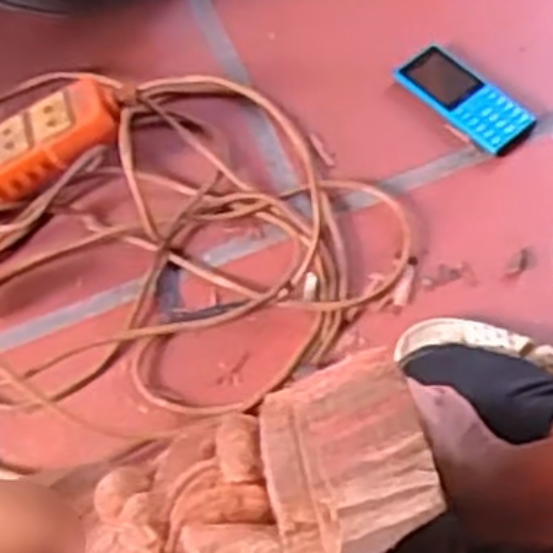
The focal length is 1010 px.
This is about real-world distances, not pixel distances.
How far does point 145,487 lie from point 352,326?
0.325m

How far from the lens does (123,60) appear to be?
3.116 ft

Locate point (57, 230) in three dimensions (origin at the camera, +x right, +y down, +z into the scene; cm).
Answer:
(-17.8, -3.8, 84.6)

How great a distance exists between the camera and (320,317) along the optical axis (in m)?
0.758

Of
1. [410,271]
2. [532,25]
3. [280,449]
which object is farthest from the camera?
[532,25]

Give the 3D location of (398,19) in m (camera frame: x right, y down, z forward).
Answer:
(0.114, -0.240, 0.925)

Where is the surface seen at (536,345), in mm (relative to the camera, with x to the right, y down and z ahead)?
(187, 49, 711)

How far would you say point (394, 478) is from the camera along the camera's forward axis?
1.309ft

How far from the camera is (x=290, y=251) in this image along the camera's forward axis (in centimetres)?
80.1

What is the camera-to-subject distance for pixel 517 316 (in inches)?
28.84

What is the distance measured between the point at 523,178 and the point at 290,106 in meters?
0.215

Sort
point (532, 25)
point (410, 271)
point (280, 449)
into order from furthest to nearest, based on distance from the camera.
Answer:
1. point (532, 25)
2. point (410, 271)
3. point (280, 449)

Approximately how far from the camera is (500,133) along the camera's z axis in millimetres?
820

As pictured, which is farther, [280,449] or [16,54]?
[16,54]

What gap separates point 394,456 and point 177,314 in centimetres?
41.2

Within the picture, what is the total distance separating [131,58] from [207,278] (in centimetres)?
26.6

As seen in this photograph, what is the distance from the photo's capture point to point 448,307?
75.3 cm

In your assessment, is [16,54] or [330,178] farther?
[16,54]

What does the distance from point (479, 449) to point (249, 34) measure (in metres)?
0.518

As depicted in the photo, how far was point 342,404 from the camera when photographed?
417 mm

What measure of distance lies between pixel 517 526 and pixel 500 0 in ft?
1.848

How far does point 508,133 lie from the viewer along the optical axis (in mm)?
818
